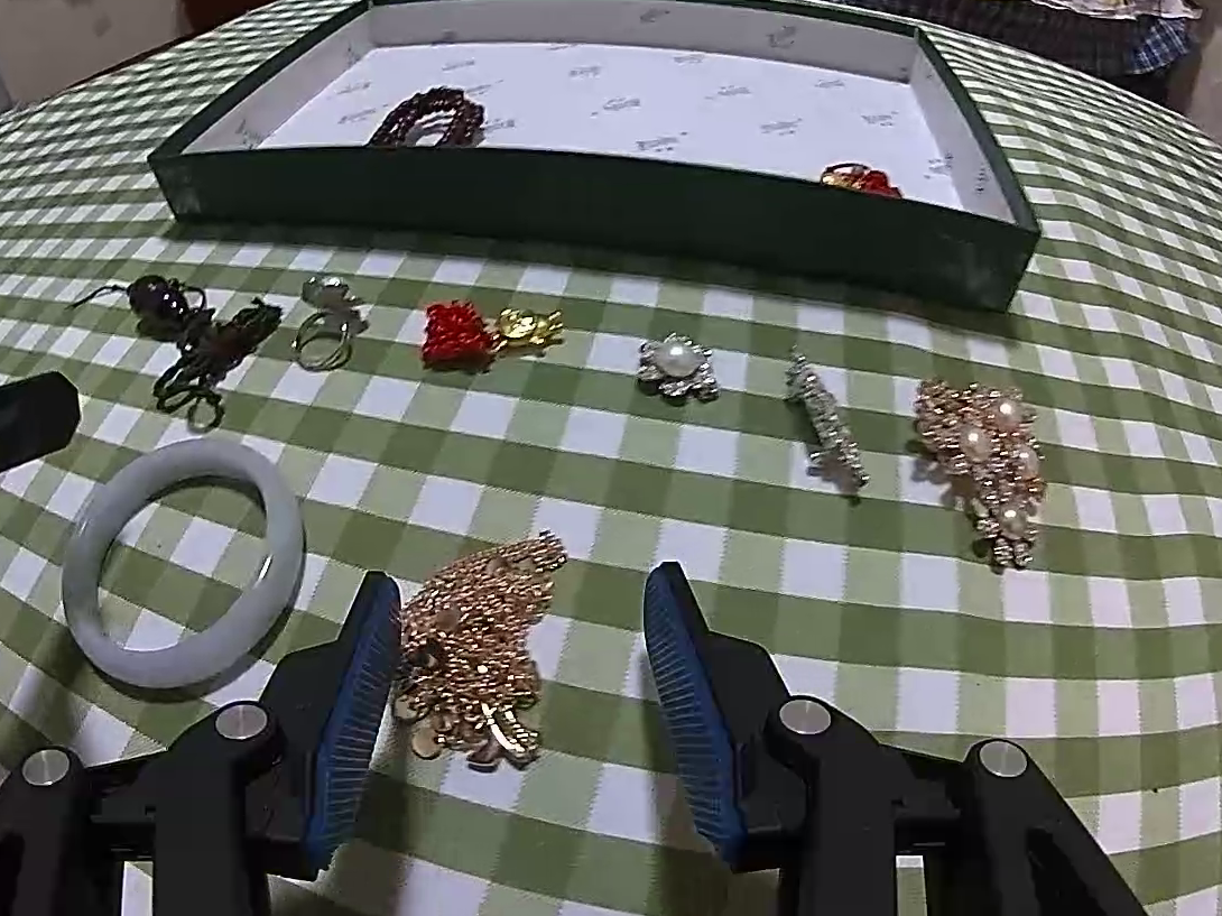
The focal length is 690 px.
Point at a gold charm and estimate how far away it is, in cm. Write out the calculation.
Position in the image: (517, 327)
Edges: (493, 332), (562, 325)
Span in pixels = √((562 - 493)² + (332 - 325)²) = 69 px
True span ≈ 2.0 cm
Depth = focal length · true span / span in pixels = 690 · 2.0 / 69 = 20.0 cm
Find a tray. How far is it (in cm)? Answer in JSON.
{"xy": [685, 119], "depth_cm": 28.2}
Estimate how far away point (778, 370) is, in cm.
18.4
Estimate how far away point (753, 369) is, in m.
0.184
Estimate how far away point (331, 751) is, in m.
0.075
